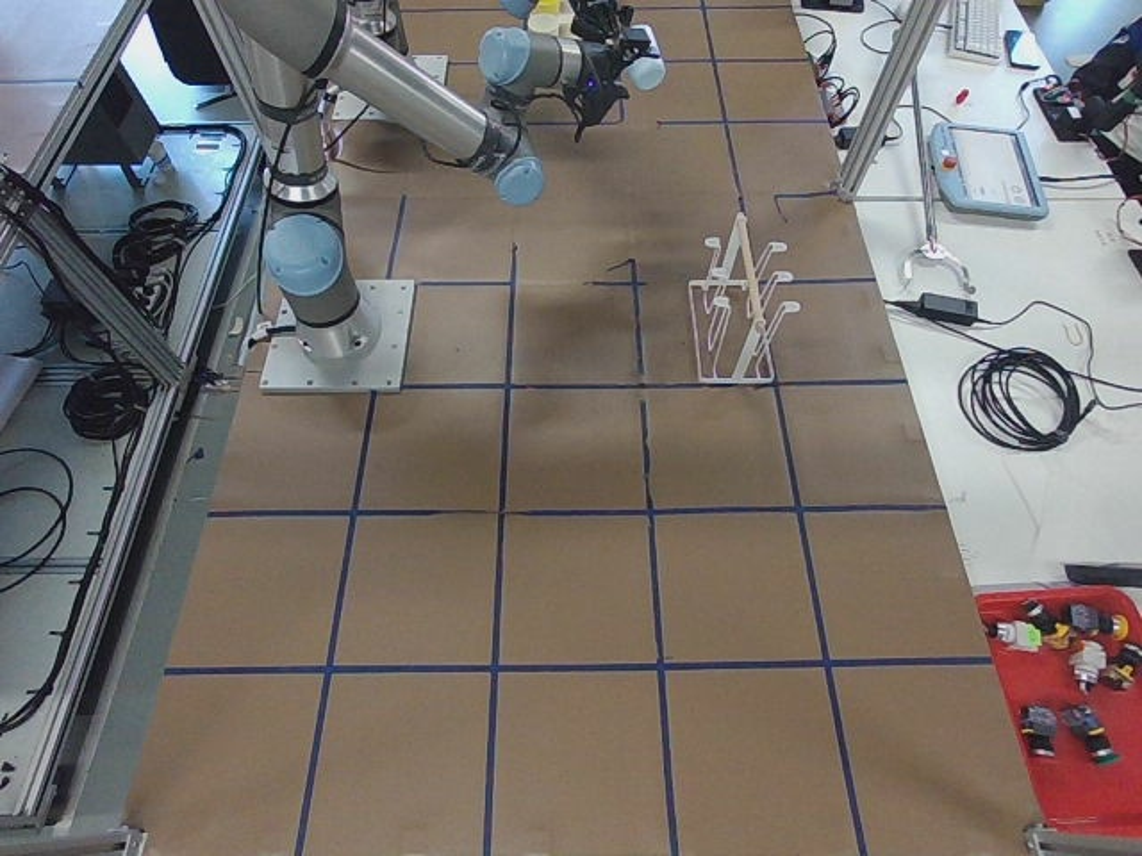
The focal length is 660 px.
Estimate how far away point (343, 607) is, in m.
0.99
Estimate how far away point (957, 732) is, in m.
0.89
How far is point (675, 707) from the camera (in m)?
0.91
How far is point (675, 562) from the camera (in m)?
1.02
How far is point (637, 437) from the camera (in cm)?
112.1
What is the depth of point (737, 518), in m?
1.05
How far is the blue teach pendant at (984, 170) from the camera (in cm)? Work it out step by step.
Physical span ≈ 22.7 cm
Edge pixels: (934, 166), (1035, 175)
Apparent span = √((1035 - 934)² + (175 - 166)²) = 101 px
Depth = focal length × physical span / apparent span = 660 × 22.7 / 101 = 148.3 cm
